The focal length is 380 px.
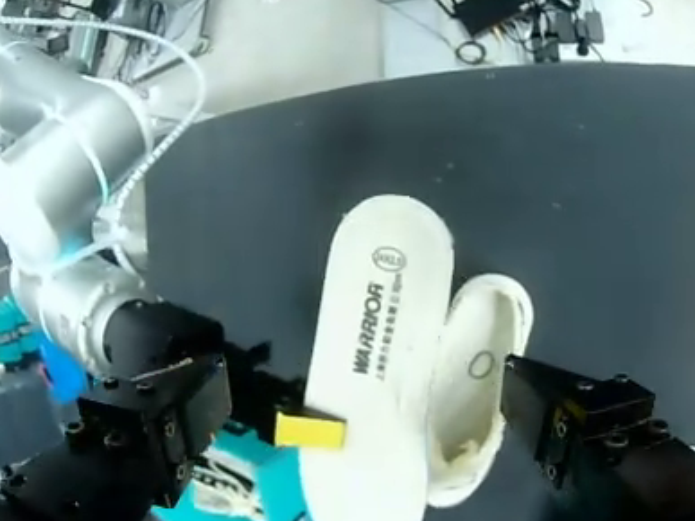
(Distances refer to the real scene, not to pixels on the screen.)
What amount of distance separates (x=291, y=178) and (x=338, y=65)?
95.0 cm

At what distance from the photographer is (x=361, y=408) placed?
7.93 inches

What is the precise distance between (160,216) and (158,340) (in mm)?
454

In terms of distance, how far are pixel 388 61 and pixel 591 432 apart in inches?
45.77

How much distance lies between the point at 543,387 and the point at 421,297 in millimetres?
103

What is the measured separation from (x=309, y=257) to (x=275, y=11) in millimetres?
1388

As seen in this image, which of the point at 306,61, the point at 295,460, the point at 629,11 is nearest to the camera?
the point at 295,460

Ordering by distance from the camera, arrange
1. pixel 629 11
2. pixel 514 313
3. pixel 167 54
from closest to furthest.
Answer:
pixel 514 313 < pixel 629 11 < pixel 167 54

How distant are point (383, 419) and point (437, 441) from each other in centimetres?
20.4

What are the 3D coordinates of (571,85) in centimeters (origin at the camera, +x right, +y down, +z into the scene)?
(20.6, -16.0, 27.8)

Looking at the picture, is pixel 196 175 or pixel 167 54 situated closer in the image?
pixel 196 175

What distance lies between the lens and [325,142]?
16.46 inches

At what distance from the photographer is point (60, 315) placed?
24.8cm

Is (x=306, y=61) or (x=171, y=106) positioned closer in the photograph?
(x=306, y=61)

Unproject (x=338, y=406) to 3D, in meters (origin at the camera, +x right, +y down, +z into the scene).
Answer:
(-0.006, 0.084, 0.207)

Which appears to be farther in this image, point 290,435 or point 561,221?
point 561,221

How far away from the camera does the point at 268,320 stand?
49.6cm

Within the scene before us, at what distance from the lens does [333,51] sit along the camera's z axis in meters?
1.207

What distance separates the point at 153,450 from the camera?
0.068m

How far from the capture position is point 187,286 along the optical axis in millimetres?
583

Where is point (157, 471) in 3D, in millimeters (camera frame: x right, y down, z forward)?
(-44, 48, 69)

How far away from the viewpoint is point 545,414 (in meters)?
0.078

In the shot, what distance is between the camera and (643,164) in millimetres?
254
